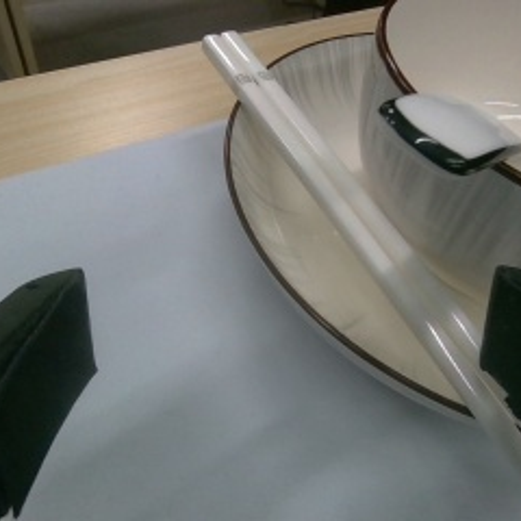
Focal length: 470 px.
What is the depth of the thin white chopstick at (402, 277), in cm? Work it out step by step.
Physical span ≈ 1.1 cm
Endpoints: (385, 291), (419, 265)
Span in pixels = √((419 - 385)² + (291 - 265)²) = 43 px
Depth = focal length × physical span / span in pixels = 470 × 1.1 / 43 = 12.0 cm
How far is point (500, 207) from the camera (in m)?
0.093
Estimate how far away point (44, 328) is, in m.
0.076
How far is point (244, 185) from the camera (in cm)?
14.6
